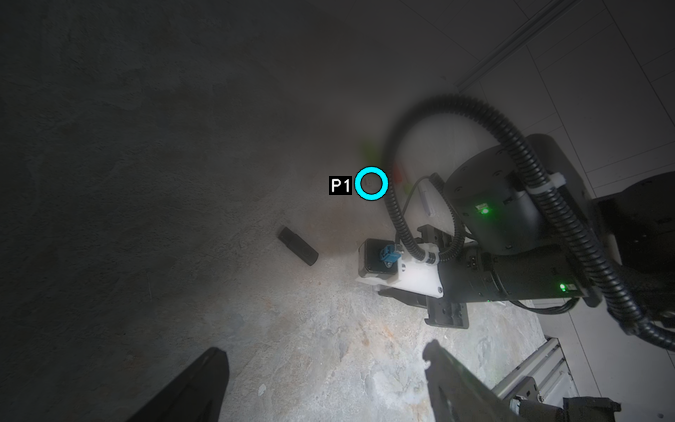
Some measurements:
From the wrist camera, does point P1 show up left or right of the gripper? right
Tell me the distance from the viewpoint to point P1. 37.7 centimetres
